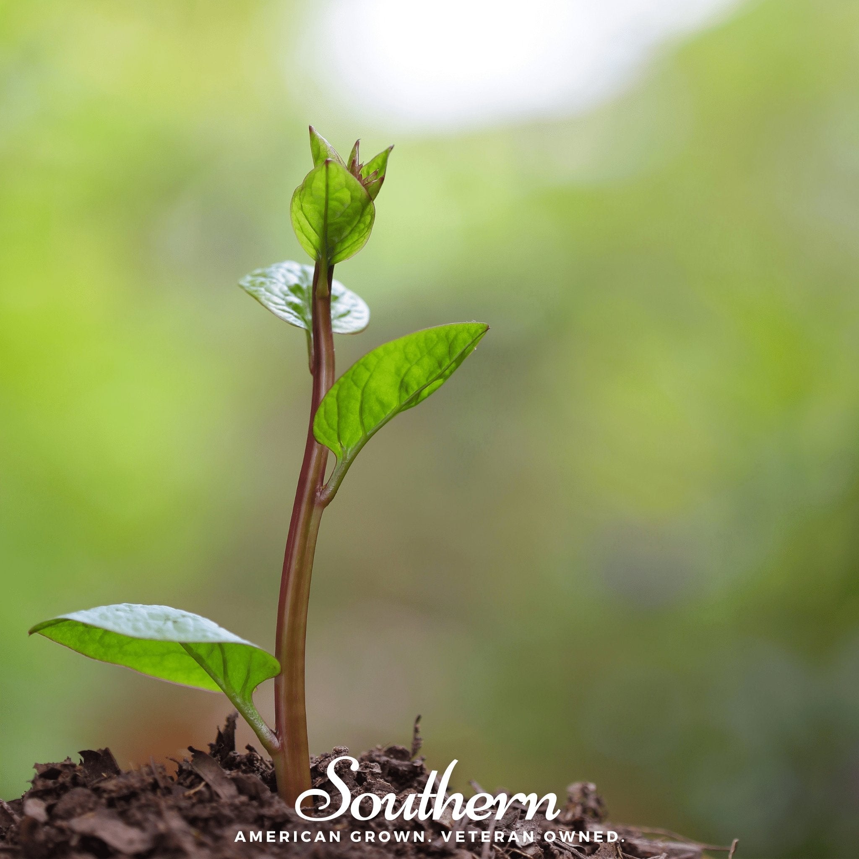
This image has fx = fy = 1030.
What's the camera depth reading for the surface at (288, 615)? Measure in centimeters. 17.6
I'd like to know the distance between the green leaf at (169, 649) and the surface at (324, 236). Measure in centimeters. 7.5
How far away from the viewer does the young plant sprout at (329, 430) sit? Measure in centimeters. 17.3
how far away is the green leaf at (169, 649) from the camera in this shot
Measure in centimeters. 17.1
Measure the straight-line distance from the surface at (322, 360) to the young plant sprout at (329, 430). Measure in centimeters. 1.7
